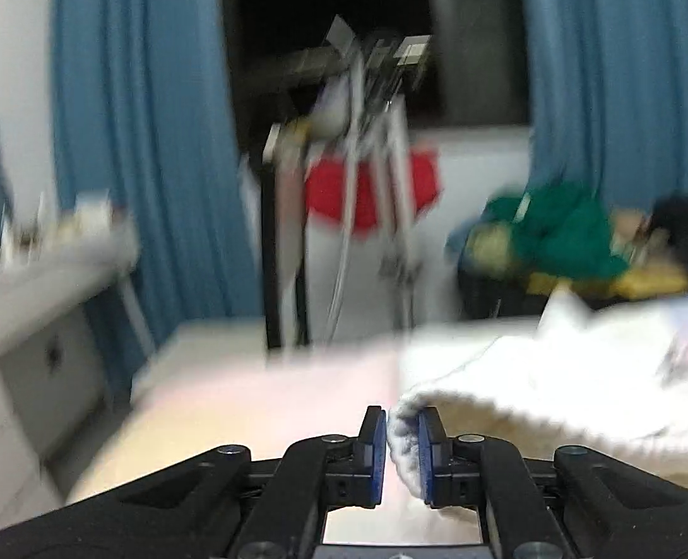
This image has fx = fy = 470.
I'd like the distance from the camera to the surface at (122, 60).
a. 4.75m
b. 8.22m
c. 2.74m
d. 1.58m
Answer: d. 1.58m
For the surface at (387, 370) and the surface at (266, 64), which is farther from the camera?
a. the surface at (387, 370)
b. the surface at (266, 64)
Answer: b. the surface at (266, 64)
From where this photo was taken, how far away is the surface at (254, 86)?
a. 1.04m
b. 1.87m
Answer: b. 1.87m
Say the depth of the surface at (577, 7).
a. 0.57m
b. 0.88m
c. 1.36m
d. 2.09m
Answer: c. 1.36m
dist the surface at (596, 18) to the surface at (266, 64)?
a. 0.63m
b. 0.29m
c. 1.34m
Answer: c. 1.34m
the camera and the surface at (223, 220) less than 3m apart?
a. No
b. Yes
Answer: b. Yes
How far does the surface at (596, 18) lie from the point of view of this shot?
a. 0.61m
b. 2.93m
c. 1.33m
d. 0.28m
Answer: c. 1.33m
